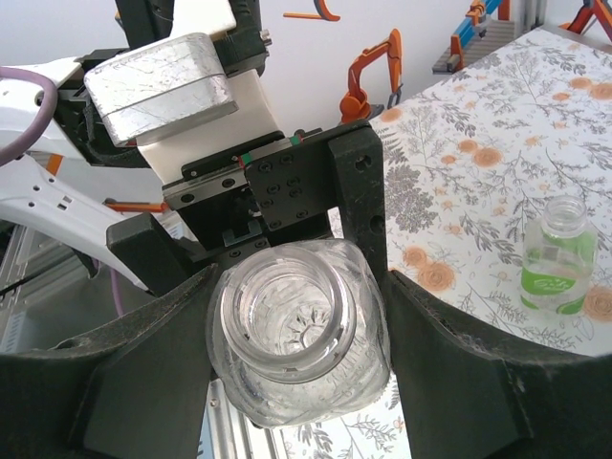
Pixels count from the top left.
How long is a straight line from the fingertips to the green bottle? 27.6 centimeters
